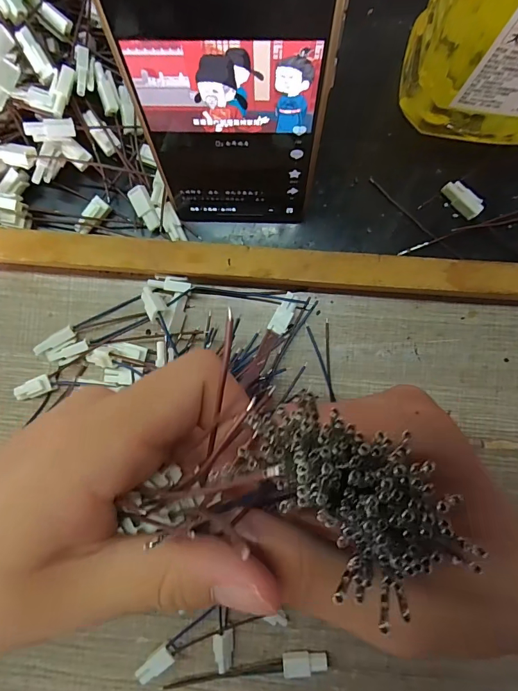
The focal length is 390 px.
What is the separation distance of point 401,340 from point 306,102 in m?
0.14

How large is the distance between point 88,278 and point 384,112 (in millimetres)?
211

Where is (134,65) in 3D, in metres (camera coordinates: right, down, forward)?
(-0.046, -0.104, 0.144)

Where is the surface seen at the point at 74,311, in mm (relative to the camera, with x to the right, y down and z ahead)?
(-114, -21, 240)

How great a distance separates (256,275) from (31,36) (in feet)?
0.59

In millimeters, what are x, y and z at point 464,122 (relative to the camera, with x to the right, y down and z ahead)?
(117, -127, 222)

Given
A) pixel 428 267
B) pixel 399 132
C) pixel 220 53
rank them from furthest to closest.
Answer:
1. pixel 399 132
2. pixel 428 267
3. pixel 220 53

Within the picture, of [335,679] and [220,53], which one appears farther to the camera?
[335,679]

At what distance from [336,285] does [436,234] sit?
76mm

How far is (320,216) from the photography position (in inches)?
9.54

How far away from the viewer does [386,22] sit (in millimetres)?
245

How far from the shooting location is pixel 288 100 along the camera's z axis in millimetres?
156

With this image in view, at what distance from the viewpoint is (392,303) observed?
0.24 metres

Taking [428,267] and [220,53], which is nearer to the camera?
[220,53]

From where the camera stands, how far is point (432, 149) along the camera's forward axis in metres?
0.24

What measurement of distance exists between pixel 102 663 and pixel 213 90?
0.32m

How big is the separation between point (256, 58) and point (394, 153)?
134mm

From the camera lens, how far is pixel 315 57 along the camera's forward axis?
0.14 m

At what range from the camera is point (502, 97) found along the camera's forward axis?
193 mm

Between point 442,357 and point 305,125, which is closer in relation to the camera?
point 305,125

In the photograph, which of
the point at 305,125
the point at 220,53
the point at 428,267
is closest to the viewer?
the point at 220,53

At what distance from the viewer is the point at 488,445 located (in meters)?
0.23

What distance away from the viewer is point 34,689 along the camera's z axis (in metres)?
0.24
